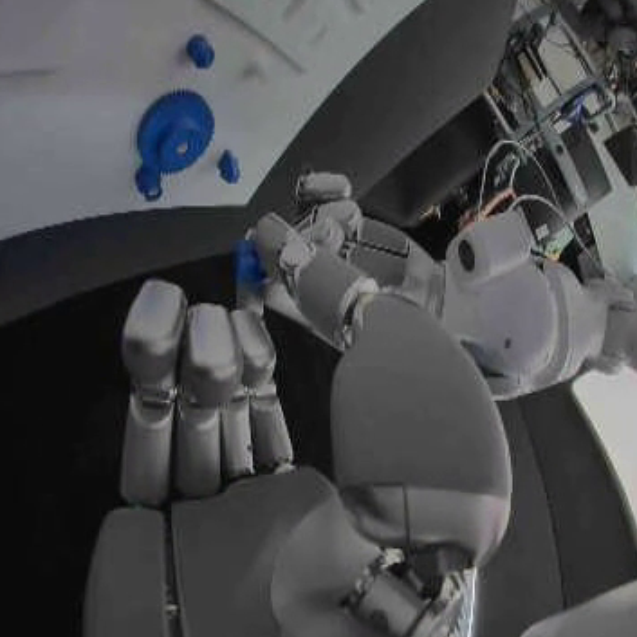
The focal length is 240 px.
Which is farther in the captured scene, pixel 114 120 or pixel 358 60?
pixel 358 60

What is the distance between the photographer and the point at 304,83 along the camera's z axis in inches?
7.54

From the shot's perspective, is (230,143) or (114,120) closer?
(114,120)

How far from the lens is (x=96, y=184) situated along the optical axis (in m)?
0.126

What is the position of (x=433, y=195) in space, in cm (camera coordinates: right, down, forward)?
(68.4, -57.4, 128.7)

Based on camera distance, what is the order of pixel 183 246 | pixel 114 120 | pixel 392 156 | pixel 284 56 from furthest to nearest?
1. pixel 392 156
2. pixel 183 246
3. pixel 284 56
4. pixel 114 120

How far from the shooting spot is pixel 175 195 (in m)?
0.209

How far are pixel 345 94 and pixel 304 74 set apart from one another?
0.288ft

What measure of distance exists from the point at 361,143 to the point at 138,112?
1.202ft

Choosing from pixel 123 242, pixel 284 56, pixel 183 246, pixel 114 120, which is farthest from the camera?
pixel 183 246

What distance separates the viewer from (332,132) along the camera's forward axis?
1.010 ft

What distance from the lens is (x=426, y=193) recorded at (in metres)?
1.294

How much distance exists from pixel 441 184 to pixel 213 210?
1.357m

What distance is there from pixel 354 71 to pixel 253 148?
0.132m

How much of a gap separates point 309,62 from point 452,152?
134.4 centimetres

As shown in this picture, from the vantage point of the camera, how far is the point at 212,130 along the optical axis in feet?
0.527

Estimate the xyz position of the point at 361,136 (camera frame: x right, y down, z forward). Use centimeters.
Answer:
(7.6, -24.2, 36.2)

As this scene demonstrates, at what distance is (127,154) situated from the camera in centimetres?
13.0

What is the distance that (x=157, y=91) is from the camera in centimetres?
11.1

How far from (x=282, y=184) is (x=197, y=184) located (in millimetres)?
162

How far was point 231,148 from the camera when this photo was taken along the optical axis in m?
0.210

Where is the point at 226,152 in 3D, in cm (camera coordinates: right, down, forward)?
(-8.7, -13.2, 20.7)

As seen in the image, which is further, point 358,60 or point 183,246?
point 183,246
